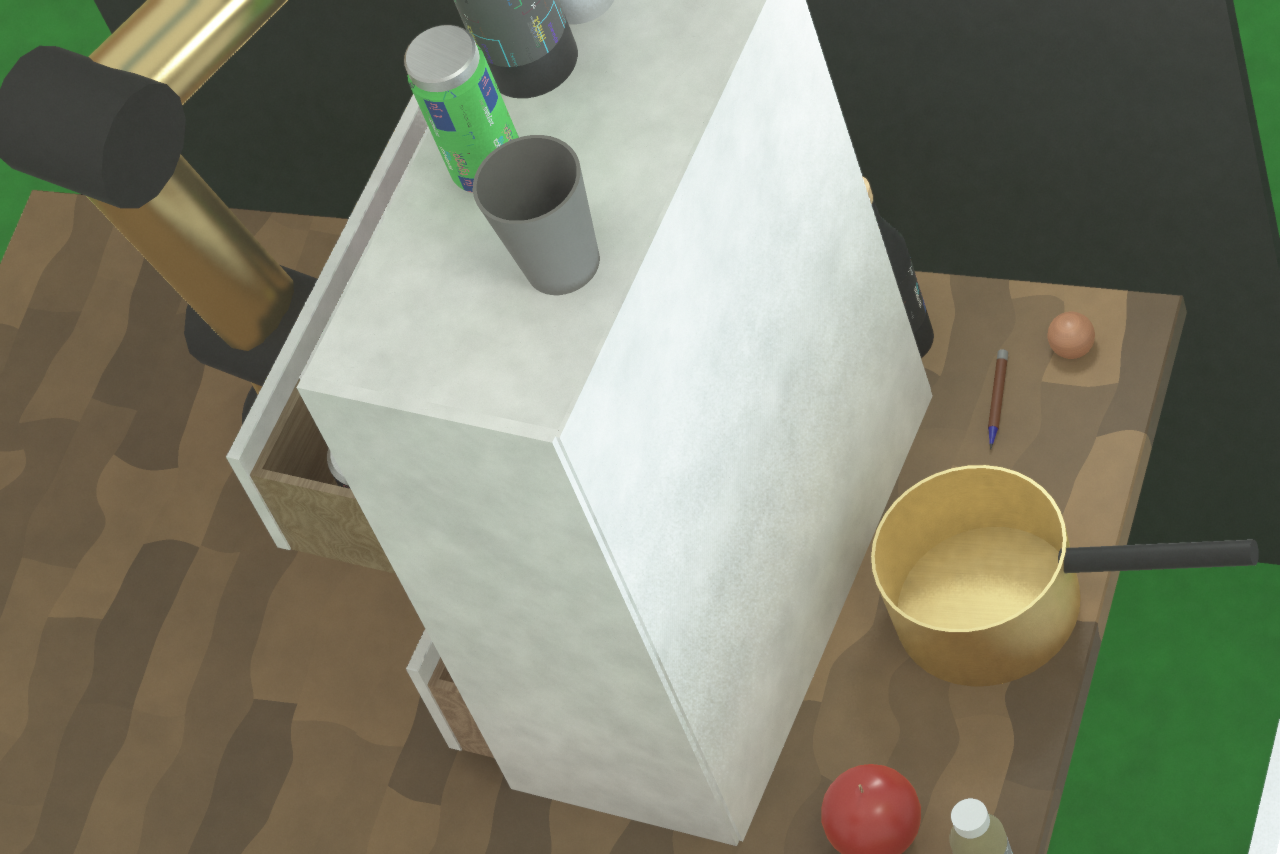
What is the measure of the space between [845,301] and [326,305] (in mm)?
449

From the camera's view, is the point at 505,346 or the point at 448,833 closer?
the point at 505,346

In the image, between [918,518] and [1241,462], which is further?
[1241,462]

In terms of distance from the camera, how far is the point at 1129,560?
11.702 ft

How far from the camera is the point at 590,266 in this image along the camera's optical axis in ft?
10.468

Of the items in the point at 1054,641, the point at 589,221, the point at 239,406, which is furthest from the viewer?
the point at 239,406

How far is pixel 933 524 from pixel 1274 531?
0.963m

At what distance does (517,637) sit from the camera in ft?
11.274

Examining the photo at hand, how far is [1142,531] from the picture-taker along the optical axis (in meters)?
4.658

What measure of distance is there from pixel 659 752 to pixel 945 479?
37.3 centimetres

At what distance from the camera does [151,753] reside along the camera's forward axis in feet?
12.541

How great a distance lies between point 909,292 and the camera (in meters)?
3.794

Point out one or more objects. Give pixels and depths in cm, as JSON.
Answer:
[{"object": "jar", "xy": [458, 99], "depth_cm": 317.7}, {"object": "ball", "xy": [1071, 335], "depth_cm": 379.2}]

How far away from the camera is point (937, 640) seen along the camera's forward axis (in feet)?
11.809

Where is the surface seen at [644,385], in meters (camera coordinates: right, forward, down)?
(0.003, 3.247, -0.032)

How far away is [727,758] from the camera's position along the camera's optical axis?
3.553 meters

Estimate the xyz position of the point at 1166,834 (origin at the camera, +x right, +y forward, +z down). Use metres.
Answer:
(0.560, 4.482, 0.433)

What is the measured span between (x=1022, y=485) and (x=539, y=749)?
478mm
